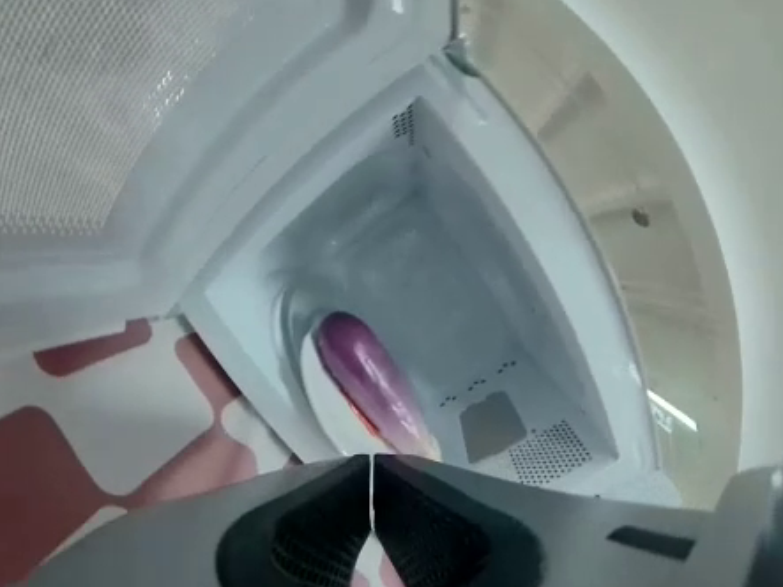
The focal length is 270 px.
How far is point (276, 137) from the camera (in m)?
0.103
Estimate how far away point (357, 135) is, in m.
0.127
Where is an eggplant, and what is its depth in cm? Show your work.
Location: (361, 368)
Opposite edges: (355, 407), (402, 372)
Apparent size = √((402 - 355)² + (407 - 372)²) = 59 px
True size ≈ 4.9 cm
Depth = focal length × true size / apparent size = 270 × 4.9 / 59 = 22.4 cm
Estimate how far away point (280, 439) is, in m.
0.208
